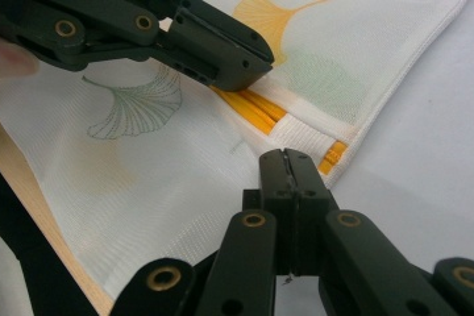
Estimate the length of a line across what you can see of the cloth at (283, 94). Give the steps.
Actual size: about 19.0 cm
Edges: (45, 195), (442, 28)
Apparent size = sqrt((442 - 45)^2 + (195 - 28)^2) = 431 px
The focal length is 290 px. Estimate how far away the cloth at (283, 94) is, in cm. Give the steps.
Depth = focal length * actual size / apparent size = 290 * 19.0 / 431 = 12.8 cm
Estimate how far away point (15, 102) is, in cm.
16.6
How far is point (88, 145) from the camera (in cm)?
14.4
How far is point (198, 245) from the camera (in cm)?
10.0
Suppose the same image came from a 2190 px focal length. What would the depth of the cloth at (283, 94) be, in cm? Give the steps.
Depth = focal length * actual size / apparent size = 2190 * 19.0 / 431 = 96.5 cm
